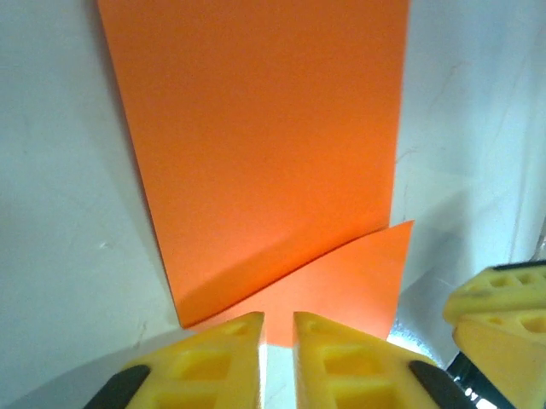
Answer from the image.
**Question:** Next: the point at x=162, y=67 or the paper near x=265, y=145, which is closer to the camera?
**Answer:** the point at x=162, y=67

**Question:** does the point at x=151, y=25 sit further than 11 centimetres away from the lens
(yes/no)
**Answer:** no

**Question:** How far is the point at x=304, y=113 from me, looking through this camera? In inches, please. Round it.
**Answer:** 4 inches

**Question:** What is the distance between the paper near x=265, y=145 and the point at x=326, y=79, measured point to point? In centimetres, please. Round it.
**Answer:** 3 centimetres

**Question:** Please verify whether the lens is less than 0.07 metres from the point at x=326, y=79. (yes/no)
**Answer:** no

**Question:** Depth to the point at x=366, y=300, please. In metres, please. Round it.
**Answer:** 0.16 metres

